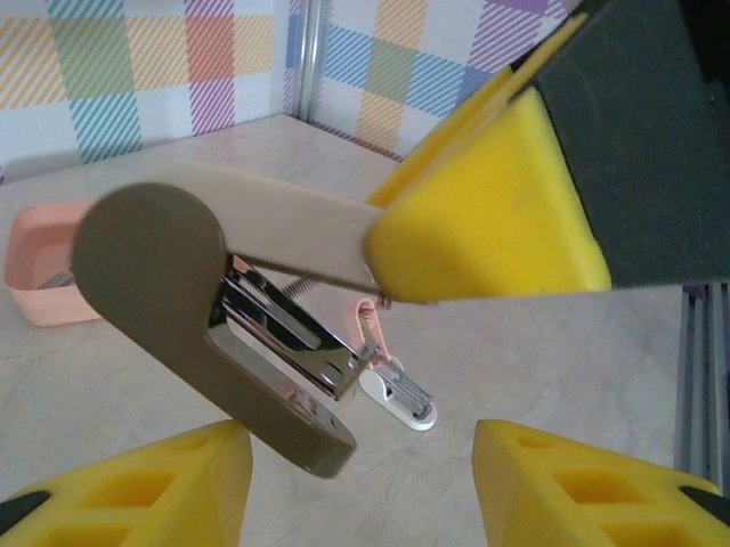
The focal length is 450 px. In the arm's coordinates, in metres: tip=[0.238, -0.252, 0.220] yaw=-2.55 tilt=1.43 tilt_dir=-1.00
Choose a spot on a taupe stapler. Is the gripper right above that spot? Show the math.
Taupe stapler: at (160, 256)
Where the gripper would land: below the picture
Offset right in the picture ~ -0.041 m
Offset up in the picture ~ 0.007 m
Picture right, in the arm's axes = (cos(yaw), sin(yaw)) = (cos(-2.55), sin(-2.55)) = (-0.830, -0.558)
Picture up, in the arm's axes = (-sin(yaw), cos(yaw)) = (0.558, -0.830)
Move = offset right * picture right + offset up * picture up = -0.041 * (-0.830, -0.558) + 0.007 * (0.558, -0.830) = (0.038, 0.017) m
Goal = tip + move = (0.238, -0.252) + (0.038, 0.017) = (0.276, -0.235) m
Length of the move = sqrt(0.038**2 + 0.017**2) = 0.042 m
Lined up (within 0.02 m)? 0.042 >= 0.02, so no
